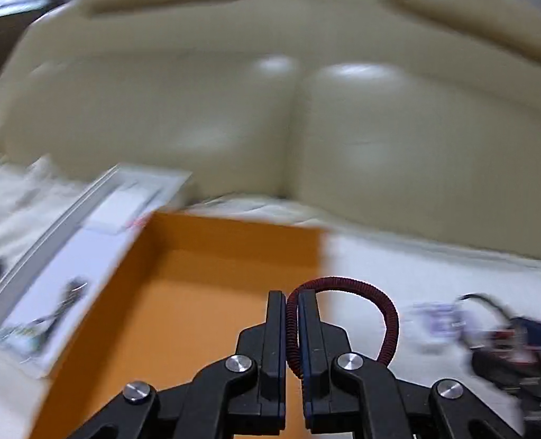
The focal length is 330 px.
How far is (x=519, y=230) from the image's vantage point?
0.414 metres

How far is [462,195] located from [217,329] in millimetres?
389

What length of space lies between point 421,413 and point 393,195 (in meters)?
0.429

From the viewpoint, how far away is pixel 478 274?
39.3cm

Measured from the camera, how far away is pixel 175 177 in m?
0.492

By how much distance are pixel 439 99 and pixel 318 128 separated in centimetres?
20.9

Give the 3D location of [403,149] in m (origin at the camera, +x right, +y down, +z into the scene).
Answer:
(0.200, -0.106, 0.454)

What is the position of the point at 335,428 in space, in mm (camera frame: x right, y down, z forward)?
(16, 54, 70)

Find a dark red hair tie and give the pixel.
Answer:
(383, 319)

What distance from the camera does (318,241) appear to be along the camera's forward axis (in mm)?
356

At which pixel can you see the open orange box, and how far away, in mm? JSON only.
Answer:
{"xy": [190, 302], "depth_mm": 338}

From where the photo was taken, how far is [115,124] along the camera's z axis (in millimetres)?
533

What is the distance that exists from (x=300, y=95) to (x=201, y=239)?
12.00 inches

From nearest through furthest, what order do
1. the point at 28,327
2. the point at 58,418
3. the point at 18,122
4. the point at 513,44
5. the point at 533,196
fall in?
the point at 58,418 → the point at 28,327 → the point at 533,196 → the point at 513,44 → the point at 18,122

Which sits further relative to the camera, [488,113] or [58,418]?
[488,113]

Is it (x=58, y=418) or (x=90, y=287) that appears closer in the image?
(x=58, y=418)

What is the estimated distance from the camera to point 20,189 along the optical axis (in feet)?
1.597

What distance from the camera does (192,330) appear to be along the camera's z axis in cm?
31.0

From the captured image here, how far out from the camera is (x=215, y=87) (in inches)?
20.84
